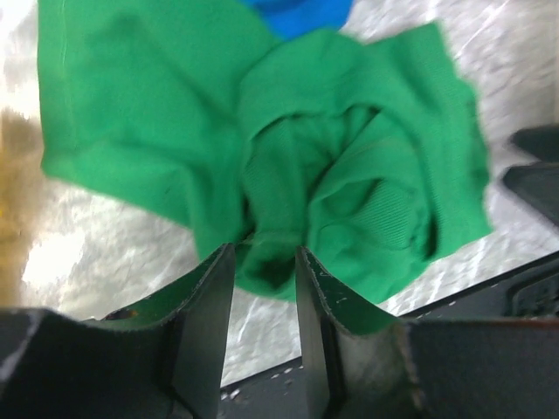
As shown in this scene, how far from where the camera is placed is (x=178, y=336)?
0.232ft

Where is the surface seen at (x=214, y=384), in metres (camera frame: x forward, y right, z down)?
(0.108, -0.020, 0.055)

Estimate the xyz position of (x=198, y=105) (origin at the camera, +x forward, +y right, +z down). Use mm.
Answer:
(194, -45, -61)

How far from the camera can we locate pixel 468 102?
0.677 ft

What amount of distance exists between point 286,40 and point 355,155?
0.284 feet

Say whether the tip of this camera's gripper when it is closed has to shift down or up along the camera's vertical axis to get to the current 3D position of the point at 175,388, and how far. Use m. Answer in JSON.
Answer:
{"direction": "down", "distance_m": 0.019}

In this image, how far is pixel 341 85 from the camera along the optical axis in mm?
201

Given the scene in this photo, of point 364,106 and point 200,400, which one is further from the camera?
point 364,106

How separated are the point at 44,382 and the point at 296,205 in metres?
0.159

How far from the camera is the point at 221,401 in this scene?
24.9cm

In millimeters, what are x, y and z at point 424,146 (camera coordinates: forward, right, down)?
(197, 84, -38)

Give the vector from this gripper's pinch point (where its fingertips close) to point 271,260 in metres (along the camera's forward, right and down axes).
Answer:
(0.041, 0.002, 0.009)

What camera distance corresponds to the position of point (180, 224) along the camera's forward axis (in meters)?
0.207

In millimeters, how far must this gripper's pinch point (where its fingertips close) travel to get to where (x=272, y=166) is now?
57

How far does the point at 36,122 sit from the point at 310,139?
0.488 ft

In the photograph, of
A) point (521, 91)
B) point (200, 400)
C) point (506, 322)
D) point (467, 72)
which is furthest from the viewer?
point (521, 91)

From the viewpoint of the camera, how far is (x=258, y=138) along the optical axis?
7.21 inches

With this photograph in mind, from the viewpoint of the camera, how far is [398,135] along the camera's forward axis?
19.7 cm

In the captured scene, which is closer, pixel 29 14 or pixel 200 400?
pixel 200 400

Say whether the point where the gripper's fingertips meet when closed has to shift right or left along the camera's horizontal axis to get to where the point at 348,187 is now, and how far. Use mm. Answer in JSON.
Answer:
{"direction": "right", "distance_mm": 45}

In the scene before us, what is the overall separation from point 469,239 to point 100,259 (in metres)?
0.240

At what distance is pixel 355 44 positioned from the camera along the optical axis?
8.41 inches

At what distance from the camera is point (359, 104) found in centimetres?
19.5

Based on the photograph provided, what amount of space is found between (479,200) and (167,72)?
212 millimetres

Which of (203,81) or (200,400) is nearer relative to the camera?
(200,400)

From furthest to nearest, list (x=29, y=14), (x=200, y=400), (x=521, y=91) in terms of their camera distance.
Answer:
(x=521, y=91) → (x=29, y=14) → (x=200, y=400)

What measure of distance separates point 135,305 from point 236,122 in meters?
0.132
